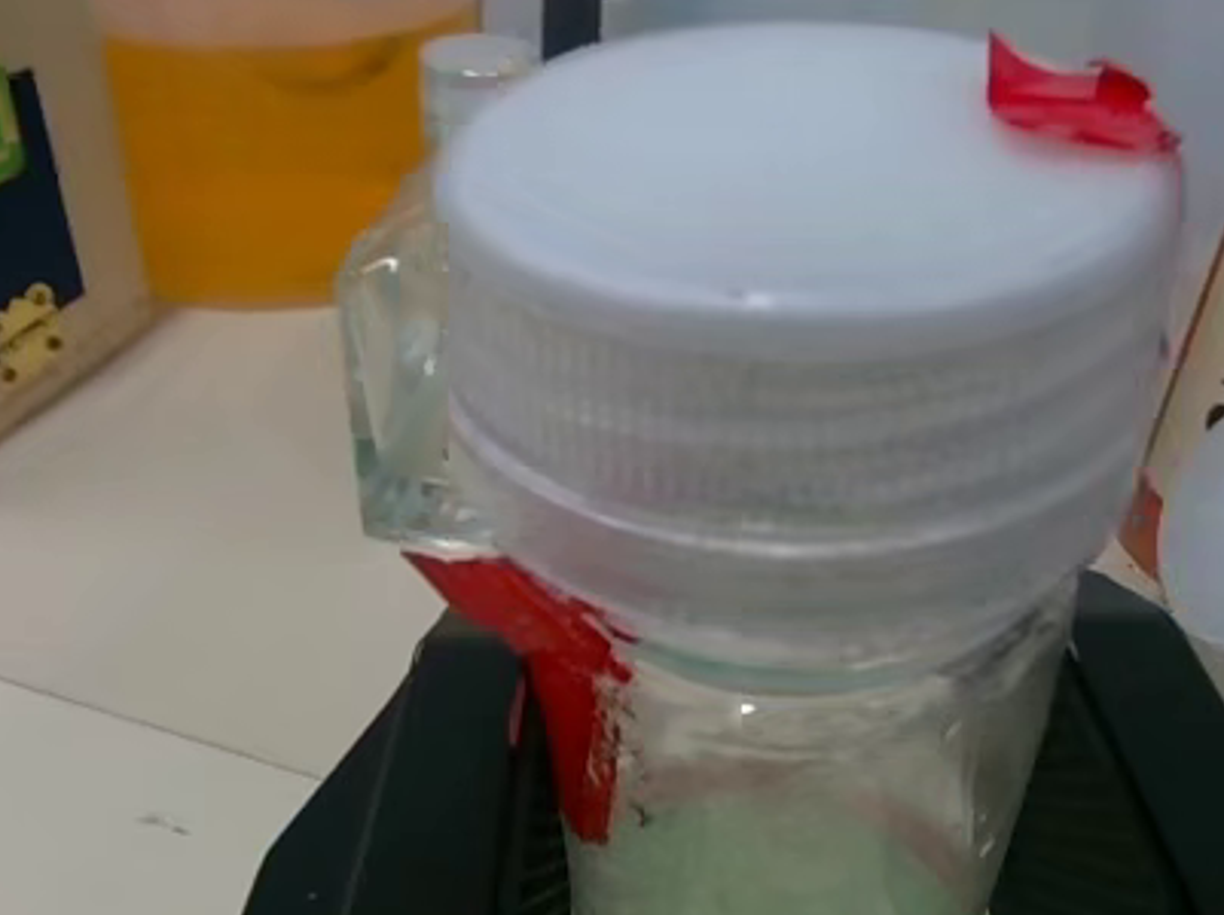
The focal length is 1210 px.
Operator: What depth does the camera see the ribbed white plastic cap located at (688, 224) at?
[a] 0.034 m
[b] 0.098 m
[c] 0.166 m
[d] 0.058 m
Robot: d
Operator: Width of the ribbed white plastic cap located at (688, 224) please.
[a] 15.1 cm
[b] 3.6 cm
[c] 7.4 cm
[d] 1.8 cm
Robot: b
